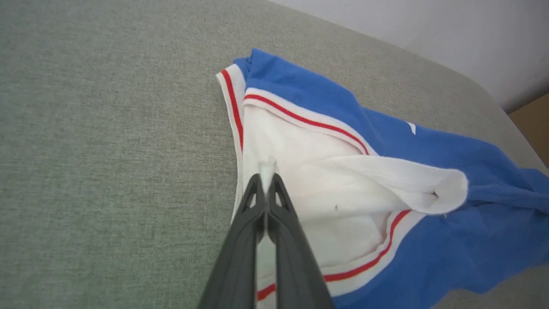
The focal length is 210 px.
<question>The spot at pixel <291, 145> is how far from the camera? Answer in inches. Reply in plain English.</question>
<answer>Relative to the camera, the spot at pixel <291, 145> sits at a depth of 6.1 inches.</answer>
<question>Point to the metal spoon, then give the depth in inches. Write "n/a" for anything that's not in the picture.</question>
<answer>n/a</answer>
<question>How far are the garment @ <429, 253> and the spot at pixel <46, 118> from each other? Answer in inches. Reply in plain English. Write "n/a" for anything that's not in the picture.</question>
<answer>The actual distance between the garment @ <429, 253> and the spot at pixel <46, 118> is close to 11.2 inches.</answer>
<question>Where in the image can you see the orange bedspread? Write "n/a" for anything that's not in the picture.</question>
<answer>n/a</answer>
